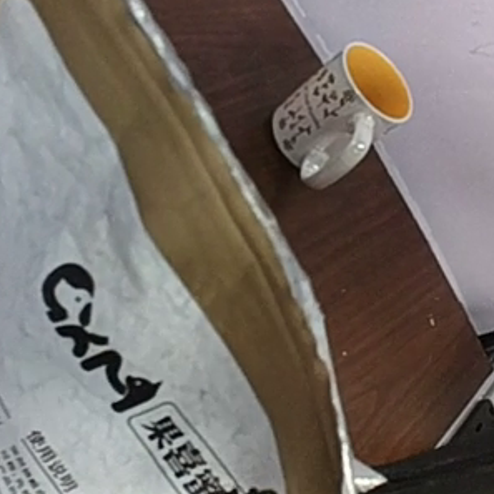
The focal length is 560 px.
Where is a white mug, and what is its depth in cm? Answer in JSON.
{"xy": [326, 125], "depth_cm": 50.4}
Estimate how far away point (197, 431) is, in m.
0.132
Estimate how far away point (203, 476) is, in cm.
13.4
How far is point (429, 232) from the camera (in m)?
0.693
